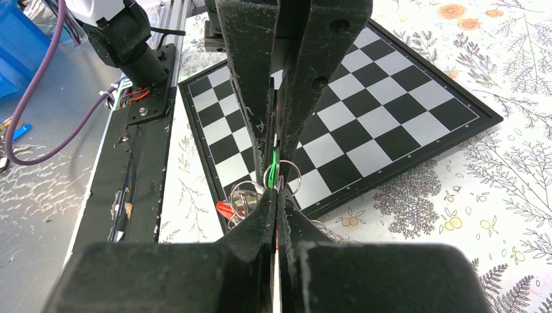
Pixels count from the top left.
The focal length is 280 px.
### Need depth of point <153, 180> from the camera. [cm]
39.3 cm

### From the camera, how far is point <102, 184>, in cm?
41.0 cm

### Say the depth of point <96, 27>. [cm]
38.2 cm

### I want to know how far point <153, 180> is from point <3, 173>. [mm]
320 mm

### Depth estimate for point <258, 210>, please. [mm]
109 mm

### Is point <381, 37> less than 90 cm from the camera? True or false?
true

